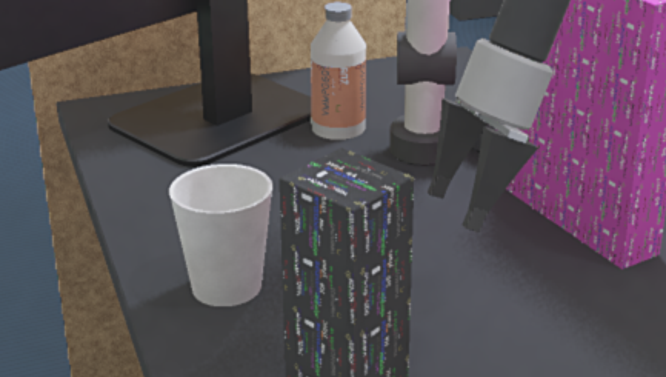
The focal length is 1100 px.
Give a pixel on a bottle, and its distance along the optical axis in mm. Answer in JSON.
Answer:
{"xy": [337, 76], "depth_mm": 1265}

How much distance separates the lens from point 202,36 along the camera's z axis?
4.182 feet

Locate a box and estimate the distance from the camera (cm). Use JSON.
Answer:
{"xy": [346, 280], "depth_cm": 81.0}

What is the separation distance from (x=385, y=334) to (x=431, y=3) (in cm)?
42.8

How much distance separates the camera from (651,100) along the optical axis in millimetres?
967

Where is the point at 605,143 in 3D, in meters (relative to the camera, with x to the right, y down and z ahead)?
(0.258, -0.042, 1.024)

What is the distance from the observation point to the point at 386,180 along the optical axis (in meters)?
0.81

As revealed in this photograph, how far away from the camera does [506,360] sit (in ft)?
3.05

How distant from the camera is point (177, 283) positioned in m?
1.04

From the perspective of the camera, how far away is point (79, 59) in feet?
5.42

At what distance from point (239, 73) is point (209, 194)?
0.32m

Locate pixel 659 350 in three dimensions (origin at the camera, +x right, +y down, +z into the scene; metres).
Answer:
(0.283, 0.141, 0.938)

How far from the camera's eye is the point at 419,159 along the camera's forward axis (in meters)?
1.24

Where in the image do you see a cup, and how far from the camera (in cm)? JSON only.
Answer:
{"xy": [223, 236], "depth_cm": 96.3}

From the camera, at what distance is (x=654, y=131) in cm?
98.8
